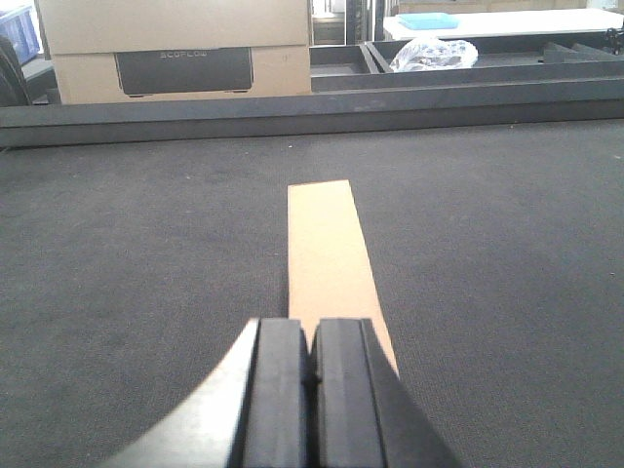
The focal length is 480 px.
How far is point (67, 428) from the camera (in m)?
0.393
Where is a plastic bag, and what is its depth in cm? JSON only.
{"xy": [423, 53], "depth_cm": 160.1}
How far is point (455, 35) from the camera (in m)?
1.963
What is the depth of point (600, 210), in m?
0.653
